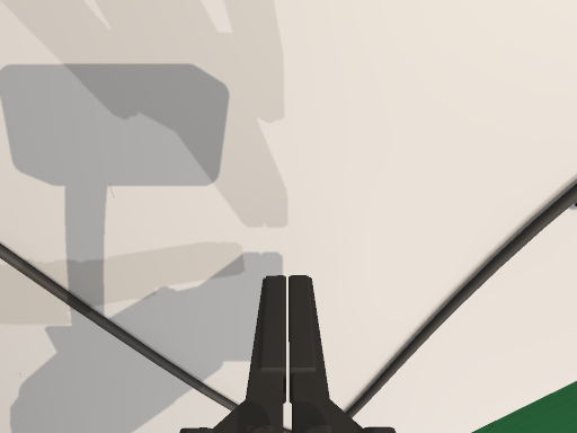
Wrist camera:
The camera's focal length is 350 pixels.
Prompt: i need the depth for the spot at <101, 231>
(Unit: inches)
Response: 6 inches

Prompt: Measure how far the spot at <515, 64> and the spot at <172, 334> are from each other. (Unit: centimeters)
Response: 19 centimeters

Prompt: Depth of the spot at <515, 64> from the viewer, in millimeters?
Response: 112 millimeters

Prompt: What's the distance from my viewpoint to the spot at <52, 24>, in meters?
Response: 0.11 meters

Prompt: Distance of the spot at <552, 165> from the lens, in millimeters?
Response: 130 millimeters

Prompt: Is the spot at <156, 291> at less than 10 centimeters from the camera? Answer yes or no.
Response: No

